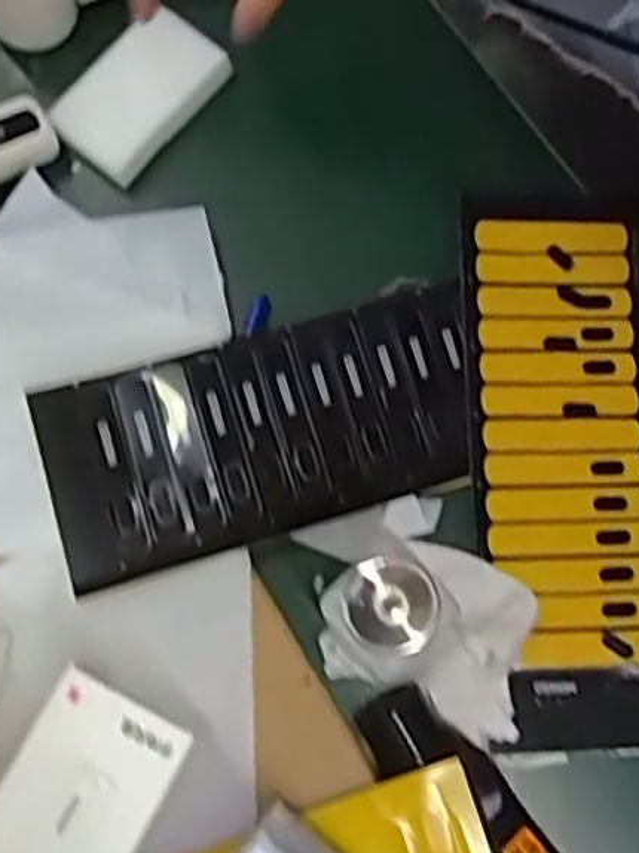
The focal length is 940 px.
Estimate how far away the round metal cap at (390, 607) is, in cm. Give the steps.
Endpoints: (389, 557), (389, 657)
Physical size: about 4.2 cm
Apparent size = 657 - 557 = 100 px
Distance = focal length * physical size / apparent size = 940 * 4.2 / 100 = 39.5 cm
